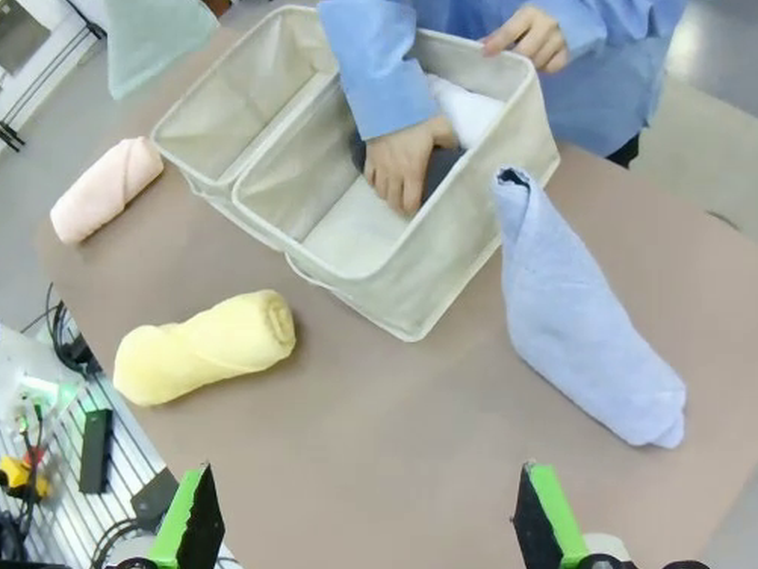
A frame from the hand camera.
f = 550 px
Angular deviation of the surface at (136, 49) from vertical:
7°
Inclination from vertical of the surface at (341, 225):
88°
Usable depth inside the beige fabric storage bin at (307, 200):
5.4 inches
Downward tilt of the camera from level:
55°
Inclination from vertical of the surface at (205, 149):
1°
